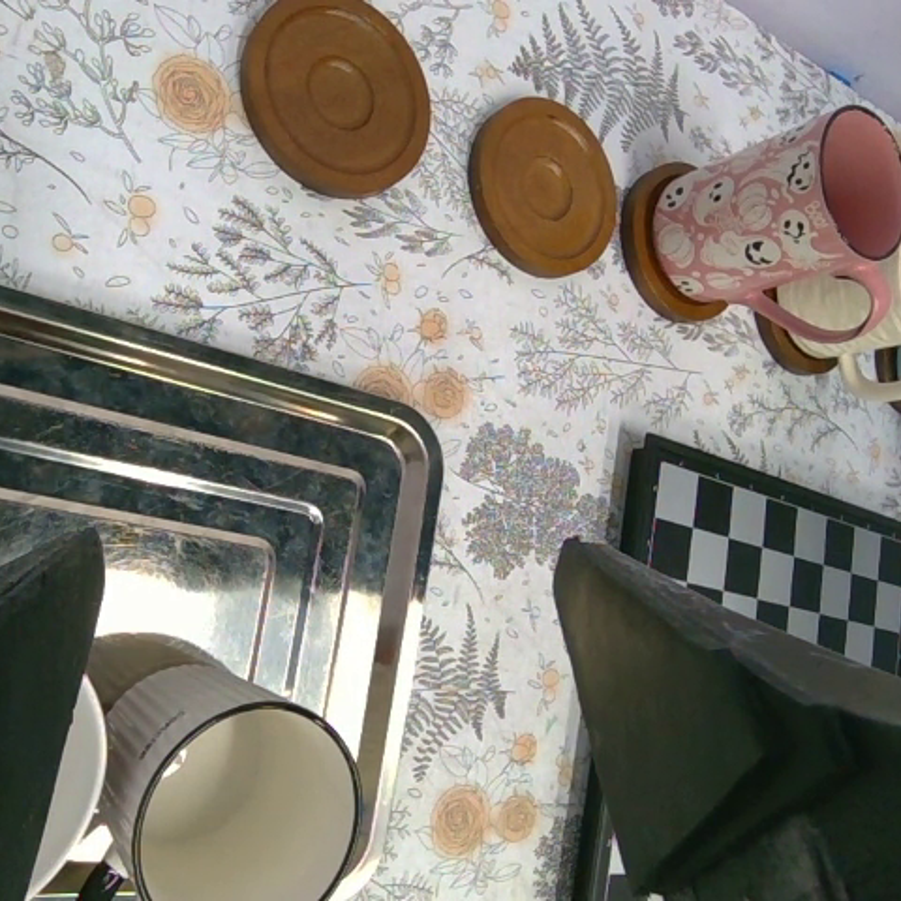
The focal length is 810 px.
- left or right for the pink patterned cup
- right
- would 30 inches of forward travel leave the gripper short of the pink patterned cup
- no
